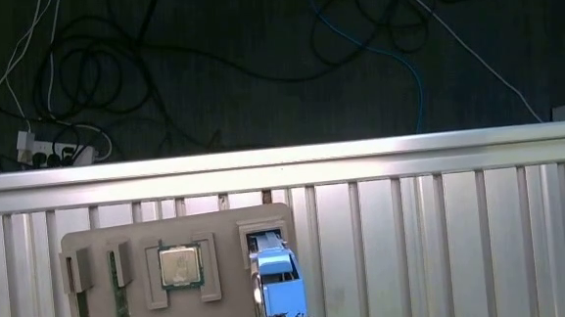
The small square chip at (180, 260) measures 3.5 centimetres across.
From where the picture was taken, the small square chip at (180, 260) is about 33.3 centimetres away.
